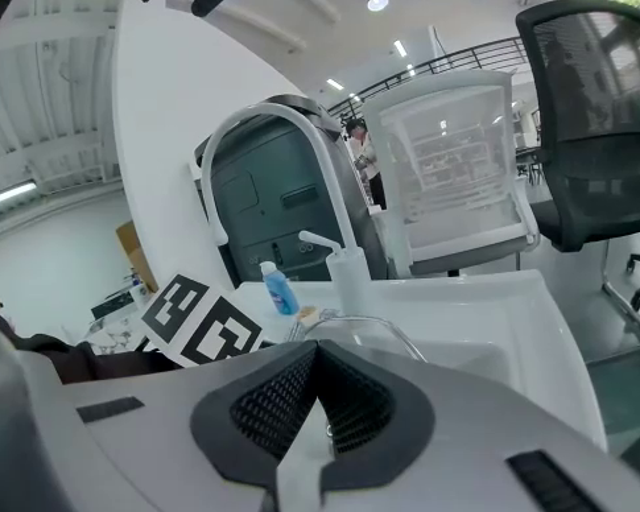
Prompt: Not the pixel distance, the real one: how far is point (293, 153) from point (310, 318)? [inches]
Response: I get 19.0 in.

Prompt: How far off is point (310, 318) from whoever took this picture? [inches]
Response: I'd say 14.3 in.

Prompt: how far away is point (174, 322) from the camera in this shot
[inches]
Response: Looks like 4.8 in.

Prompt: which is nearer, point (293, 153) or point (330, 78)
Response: Point (293, 153), it seems.

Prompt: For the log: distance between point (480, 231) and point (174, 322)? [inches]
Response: Looks like 27.7 in.

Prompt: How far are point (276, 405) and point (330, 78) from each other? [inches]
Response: Best guess: 252.7 in.

